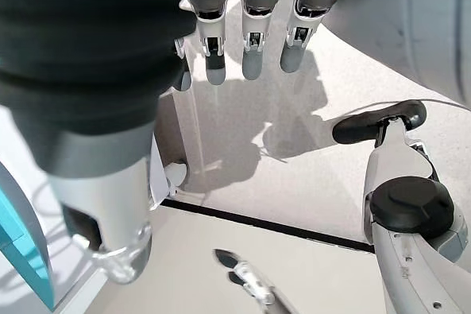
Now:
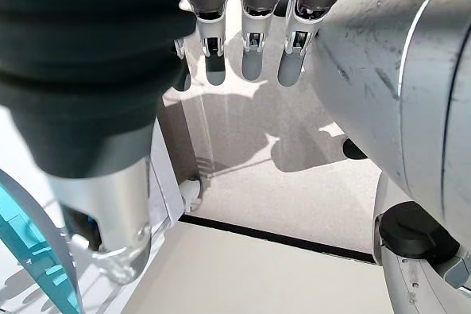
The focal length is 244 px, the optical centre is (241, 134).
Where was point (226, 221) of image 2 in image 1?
[212, 206]
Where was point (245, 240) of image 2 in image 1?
[231, 226]
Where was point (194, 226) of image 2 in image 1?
[180, 212]
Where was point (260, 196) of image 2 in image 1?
[248, 181]
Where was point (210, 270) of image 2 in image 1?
[194, 255]
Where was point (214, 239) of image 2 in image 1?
[200, 224]
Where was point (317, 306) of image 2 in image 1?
[300, 290]
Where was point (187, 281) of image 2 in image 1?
[170, 265]
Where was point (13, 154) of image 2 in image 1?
out of view
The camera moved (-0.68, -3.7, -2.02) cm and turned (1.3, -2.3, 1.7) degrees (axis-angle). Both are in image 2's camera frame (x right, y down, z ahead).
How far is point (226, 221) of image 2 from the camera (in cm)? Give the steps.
Match in image 1: (212, 206)
Lens distortion: small
Without the rotation = (212, 206) rotated by (-1.3, 2.3, -1.7) degrees = (224, 212)
Shift in y = 212 - 221 = -9 px, too small to triangulate
Depth by eye ≈ 99.6 cm
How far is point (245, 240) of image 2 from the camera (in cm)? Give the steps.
Match in image 1: (231, 226)
Lens distortion: small
Without the rotation = (231, 226) rotated by (-1.3, 2.3, -1.7) degrees = (244, 232)
Shift in y = 232 - 240 = -8 px, too small to triangulate
Depth by eye ≈ 92.7 cm
